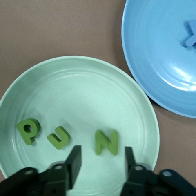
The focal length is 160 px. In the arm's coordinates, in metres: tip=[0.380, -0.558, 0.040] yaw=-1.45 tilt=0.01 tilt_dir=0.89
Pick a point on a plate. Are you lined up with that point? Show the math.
Plate: pixel (5, 105)
Going straight down, the gripper lands at: (104, 147)
Error right in the image: about -0.115 m
Error up in the image: about 0.055 m
Image right, in the arm's axes = (cos(yaw), sin(yaw)) = (cos(-1.45), sin(-1.45)) = (0.121, -0.993)
Image up, in the arm's axes = (-sin(yaw), cos(yaw)) = (0.993, 0.121)
Move = error right * image right + error up * image up = -0.115 * (0.121, -0.993) + 0.055 * (0.993, 0.121) = (0.041, 0.121) m
Goal = tip + move = (0.380, -0.558) + (0.041, 0.121) = (0.421, -0.437) m
Length of the move = sqrt(0.041^2 + 0.121^2) = 0.128 m
Lined up (within 0.02 m)? 0.128 >= 0.02, so no
